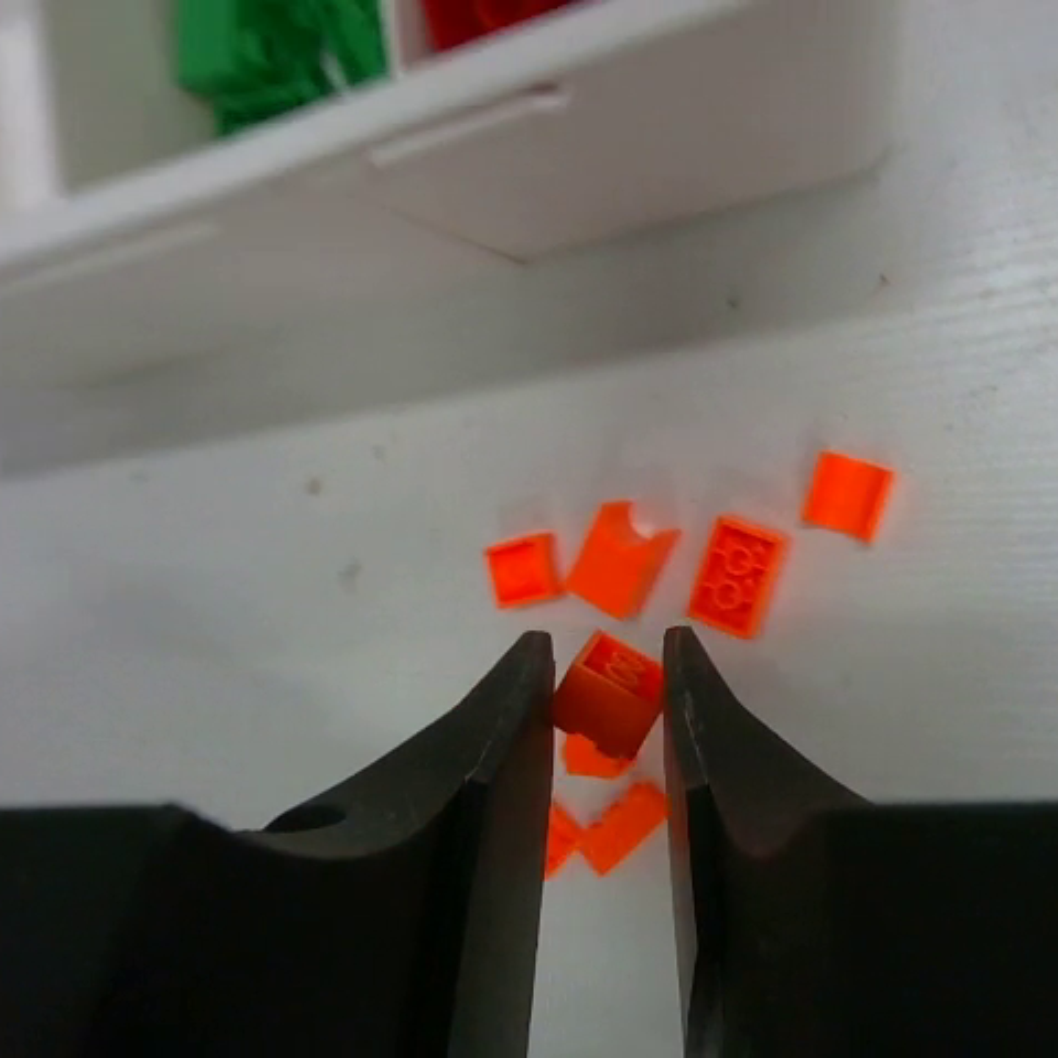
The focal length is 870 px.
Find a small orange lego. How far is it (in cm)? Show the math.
Pixel: (748, 552)
Edges: (719, 629), (755, 525)
Span in pixels = √((755 − 719)² + (629 − 525)²) = 110 px
Actual span ≈ 2.5 cm
Distance from the camera = focal length × actual span / span in pixels = 870 × 2.5 / 110 = 19.8 cm
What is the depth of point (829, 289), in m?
0.189
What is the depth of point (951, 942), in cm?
3.1
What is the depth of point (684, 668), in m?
0.121
